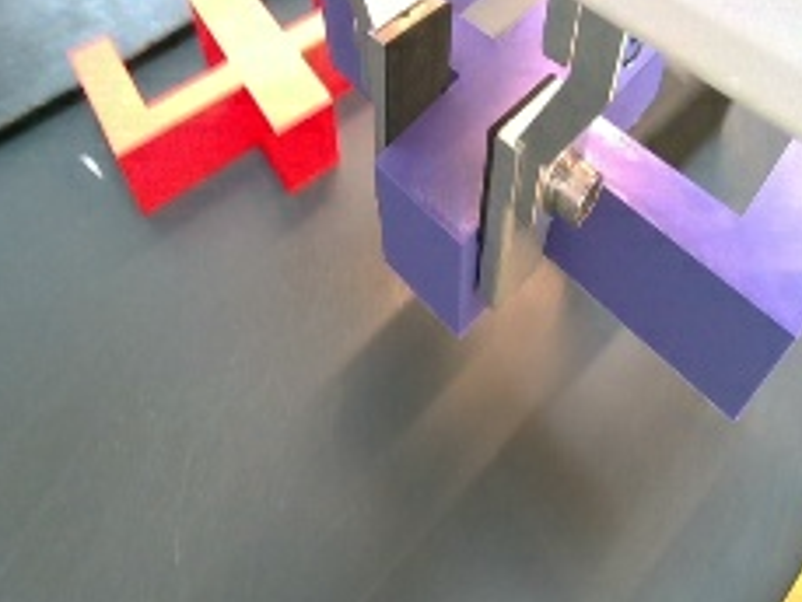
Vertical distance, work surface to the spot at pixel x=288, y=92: 3.0cm
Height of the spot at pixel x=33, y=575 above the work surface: 0.0cm
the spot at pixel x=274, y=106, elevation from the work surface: 3.0cm
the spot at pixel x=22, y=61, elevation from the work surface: 1.9cm
